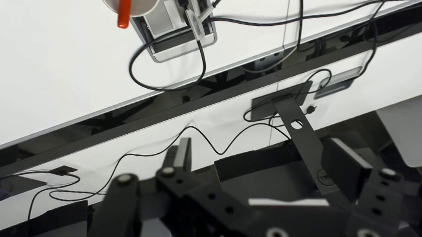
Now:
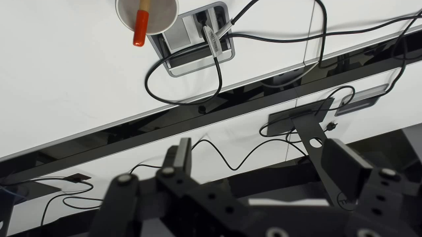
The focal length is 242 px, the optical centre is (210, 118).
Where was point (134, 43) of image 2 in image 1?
[118, 25]
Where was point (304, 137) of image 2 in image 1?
[286, 120]
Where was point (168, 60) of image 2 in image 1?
[151, 45]
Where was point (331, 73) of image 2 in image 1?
[309, 57]
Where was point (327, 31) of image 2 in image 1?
[303, 15]
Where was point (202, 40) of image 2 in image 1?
[184, 24]
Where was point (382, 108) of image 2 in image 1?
[357, 90]
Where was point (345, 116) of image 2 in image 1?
[323, 98]
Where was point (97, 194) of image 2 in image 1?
[85, 186]
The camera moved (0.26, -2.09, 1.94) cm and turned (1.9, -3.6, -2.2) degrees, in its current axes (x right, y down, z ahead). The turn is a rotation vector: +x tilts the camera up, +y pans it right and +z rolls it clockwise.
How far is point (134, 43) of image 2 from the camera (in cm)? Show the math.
Same point in image 1: (118, 25)
Lens distortion: small
With the camera's turn undone = (118, 25) rotated by (-1.9, 3.6, 2.2) degrees = (139, 33)
Disparity in y = 33 - 43 = -10 px
Pixels from centre = 33 - 118 = -85 px
Depth = (focal length * move down - pixels from centre * move ahead) / disparity = (242 * (-2.09) - (-85) * 1.94) / (-10) = (-505.78 - (-164.9)) / (-10) = -340.88 / (-10) = 34.1 cm
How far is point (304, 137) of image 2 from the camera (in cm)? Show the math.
Same point in image 1: (286, 120)
Lens distortion: small
With the camera's turn undone = (286, 120) rotated by (-1.9, 3.6, 2.2) degrees = (303, 131)
Disparity in y = 131 - 137 = -6 px, too small to triangulate
Depth: about 83.0 cm
